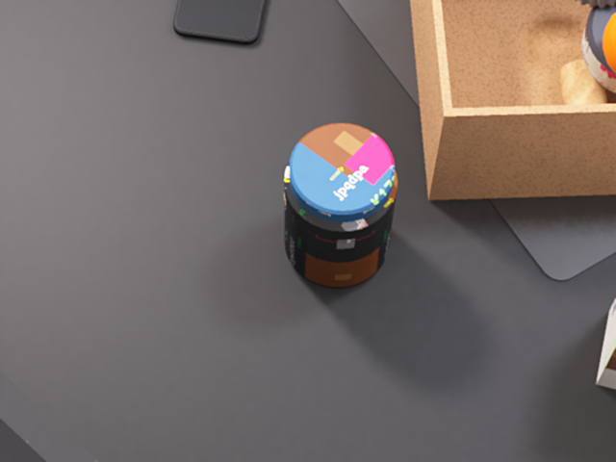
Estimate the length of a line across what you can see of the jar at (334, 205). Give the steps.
True span ≈ 7.6 cm
Edges: (284, 205), (394, 205)
Apparent span = 394 − 284 = 110 px
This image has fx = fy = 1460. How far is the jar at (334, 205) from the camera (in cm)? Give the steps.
Distance from the camera = focal length × true span / apparent span = 1460 × 7.6 / 110 = 100.9 cm
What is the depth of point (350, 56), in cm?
117.0
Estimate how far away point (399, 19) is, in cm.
118.5
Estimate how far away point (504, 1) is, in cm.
119.1
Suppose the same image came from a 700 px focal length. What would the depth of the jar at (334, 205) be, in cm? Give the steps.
Distance from the camera = focal length × true span / apparent span = 700 × 7.6 / 110 = 48.4 cm
